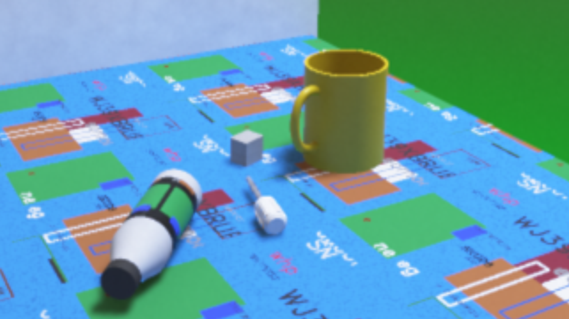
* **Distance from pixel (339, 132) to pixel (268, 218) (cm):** 15
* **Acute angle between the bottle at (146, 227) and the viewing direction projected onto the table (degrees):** 10
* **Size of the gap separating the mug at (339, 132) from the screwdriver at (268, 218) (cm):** 6
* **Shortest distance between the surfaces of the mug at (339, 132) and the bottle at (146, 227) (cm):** 12
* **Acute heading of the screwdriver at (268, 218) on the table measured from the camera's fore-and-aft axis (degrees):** 17
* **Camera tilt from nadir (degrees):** 65
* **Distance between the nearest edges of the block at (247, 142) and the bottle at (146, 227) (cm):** 12
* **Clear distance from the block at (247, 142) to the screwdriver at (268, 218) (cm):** 5
